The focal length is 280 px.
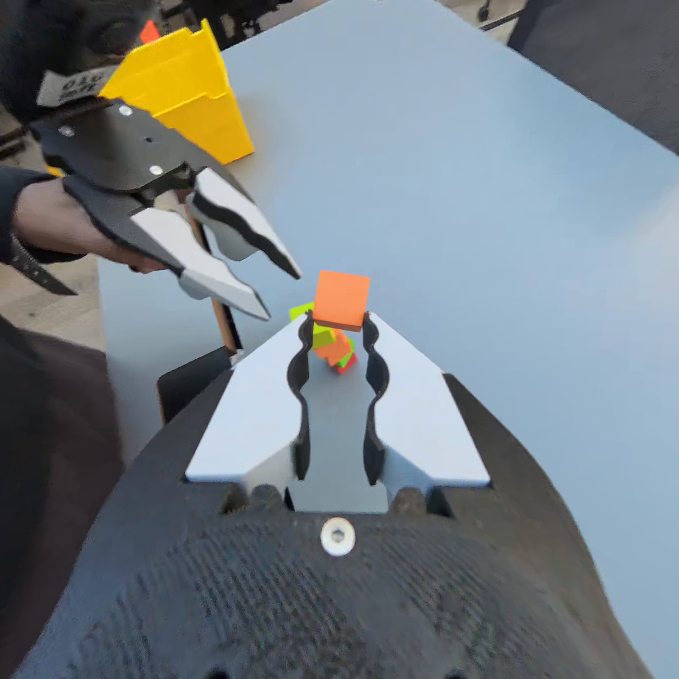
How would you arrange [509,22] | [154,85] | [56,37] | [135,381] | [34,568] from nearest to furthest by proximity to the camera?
[56,37] → [34,568] → [135,381] → [154,85] → [509,22]

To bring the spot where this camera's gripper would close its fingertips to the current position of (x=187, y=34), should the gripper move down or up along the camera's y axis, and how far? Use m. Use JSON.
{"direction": "up", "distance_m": 0.492}

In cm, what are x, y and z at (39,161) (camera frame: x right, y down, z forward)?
(-234.0, -138.7, 221.9)

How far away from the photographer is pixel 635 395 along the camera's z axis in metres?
0.262

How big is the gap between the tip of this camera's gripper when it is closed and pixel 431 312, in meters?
0.204

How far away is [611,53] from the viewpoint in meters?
0.432

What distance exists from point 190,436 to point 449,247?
0.360 meters

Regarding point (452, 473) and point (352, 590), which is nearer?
point (352, 590)

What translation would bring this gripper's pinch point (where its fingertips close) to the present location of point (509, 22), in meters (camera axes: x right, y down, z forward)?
(1.070, -1.983, 1.642)

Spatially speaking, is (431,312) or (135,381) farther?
(135,381)

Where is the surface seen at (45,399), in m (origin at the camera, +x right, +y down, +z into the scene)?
(-0.273, 0.055, 0.265)

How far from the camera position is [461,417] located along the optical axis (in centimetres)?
7.7

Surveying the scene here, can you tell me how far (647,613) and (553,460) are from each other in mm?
110

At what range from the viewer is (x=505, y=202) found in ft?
1.197

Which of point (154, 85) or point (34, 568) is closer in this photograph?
point (34, 568)

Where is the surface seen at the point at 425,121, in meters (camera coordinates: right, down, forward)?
(0.135, -0.340, 0.444)

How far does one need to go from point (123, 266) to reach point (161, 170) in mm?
331

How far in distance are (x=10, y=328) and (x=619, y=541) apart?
1.837 ft

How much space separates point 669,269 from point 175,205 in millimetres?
670

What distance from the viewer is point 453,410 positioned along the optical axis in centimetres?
8.0

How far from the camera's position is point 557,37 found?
503 mm

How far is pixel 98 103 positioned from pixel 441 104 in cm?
47.5

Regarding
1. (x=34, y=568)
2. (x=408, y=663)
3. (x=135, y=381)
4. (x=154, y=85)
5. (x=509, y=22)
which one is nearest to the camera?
(x=408, y=663)

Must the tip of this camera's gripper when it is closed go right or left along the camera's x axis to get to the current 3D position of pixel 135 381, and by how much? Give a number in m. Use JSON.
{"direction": "left", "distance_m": 0.256}

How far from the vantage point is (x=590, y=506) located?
0.239 meters

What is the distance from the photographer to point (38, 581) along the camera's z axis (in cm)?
21.0

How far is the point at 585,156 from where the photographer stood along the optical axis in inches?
14.54
